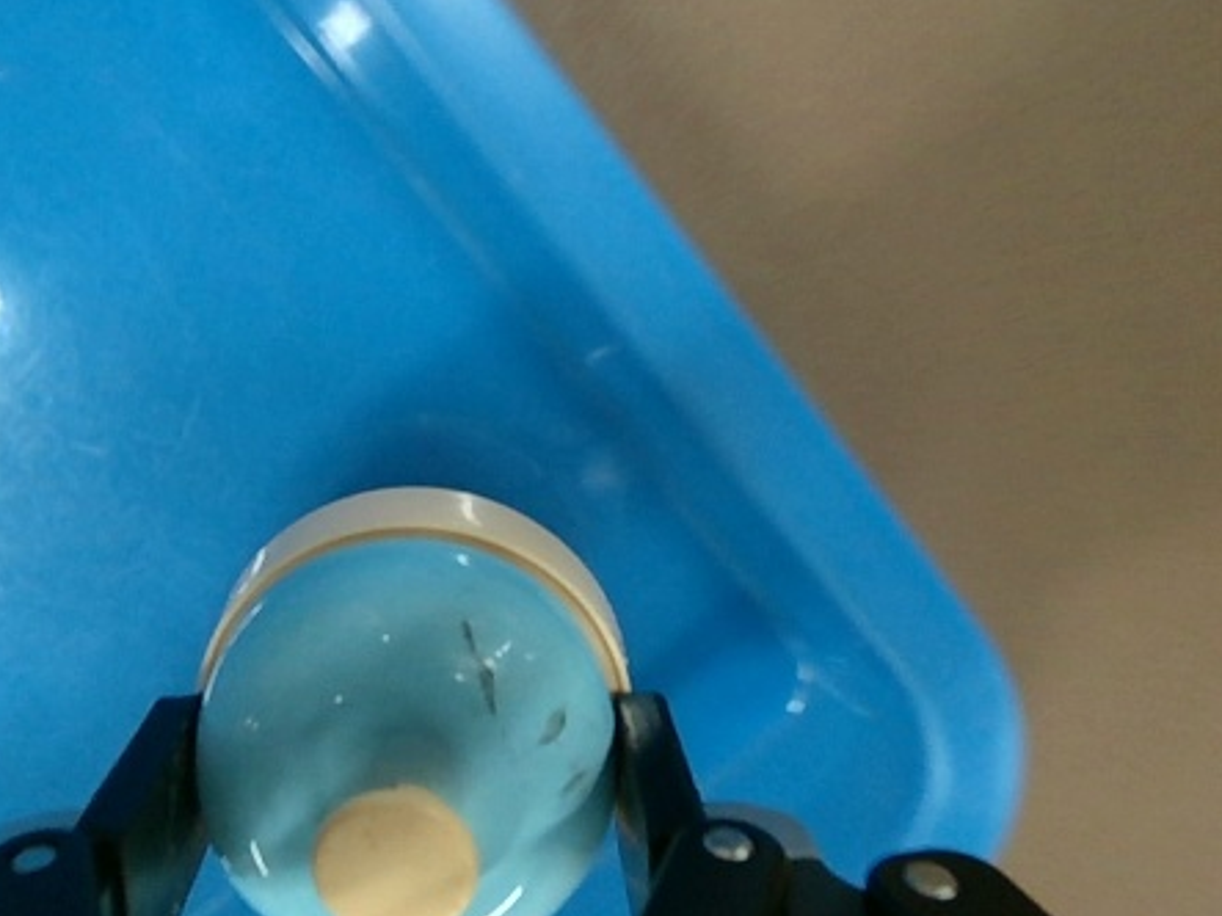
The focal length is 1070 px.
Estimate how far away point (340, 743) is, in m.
0.126
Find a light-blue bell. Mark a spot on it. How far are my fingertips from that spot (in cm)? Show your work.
Where the fingertips would meet: pixel (407, 740), depth ≈ 16.4 cm
Light-blue bell: pixel (406, 751), depth ≈ 12.5 cm
Forward = object depth − fingertip depth = 12.5 − 16.4 = -3.9 cm
Right of the fingertips ≈ 0.2 cm
Down from the fingertips ≈ -1.3 cm
Total distance = √(forward² + right² + down²) = √((-3.9)² + 0.2² + (-1.3)²) = 4.1 cm
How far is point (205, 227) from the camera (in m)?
0.163
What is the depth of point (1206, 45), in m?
0.166
